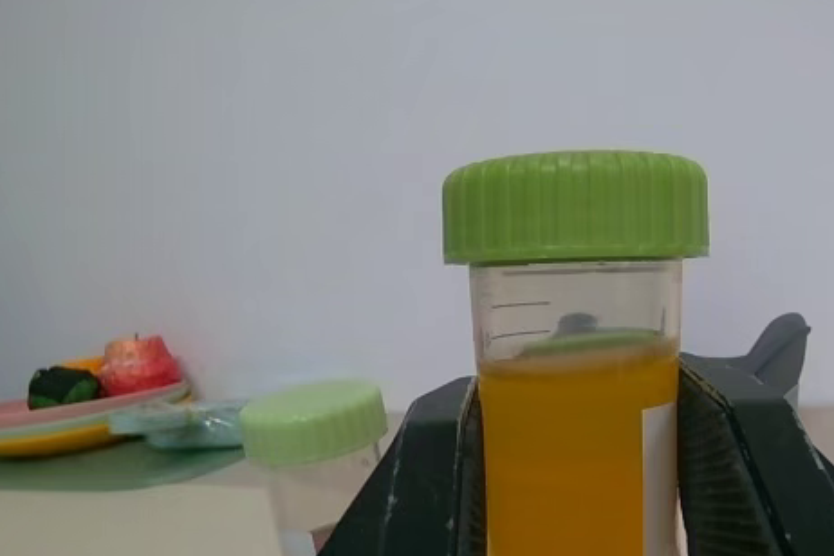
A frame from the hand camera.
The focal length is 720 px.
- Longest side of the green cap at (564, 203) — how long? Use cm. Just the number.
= 3.1
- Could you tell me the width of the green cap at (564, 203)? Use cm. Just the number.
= 1.1
